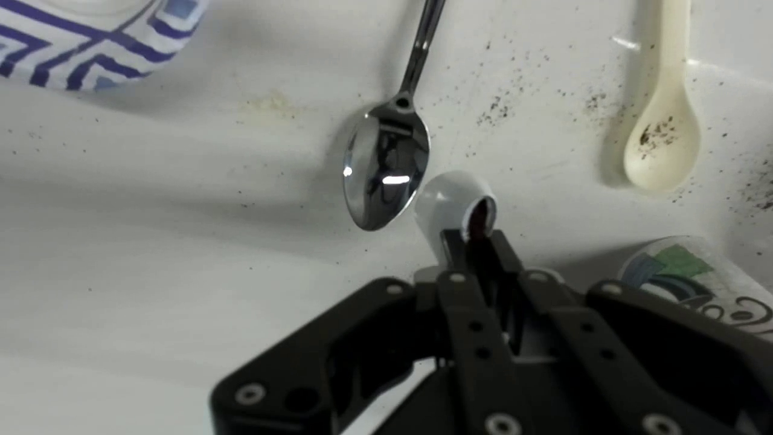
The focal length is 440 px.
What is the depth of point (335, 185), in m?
0.247
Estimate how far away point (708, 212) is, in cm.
24.6
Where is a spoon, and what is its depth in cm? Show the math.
Pixel: (664, 141)
Endpoints: (652, 190), (688, 28)
Apparent span = sqrt((688 - 652)^2 + (190 - 28)^2) = 166 px
Actual span: about 7.8 cm
Depth = focal length * actual span / apparent span = 440 * 7.8 / 166 = 20.7 cm
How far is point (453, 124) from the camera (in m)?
0.224
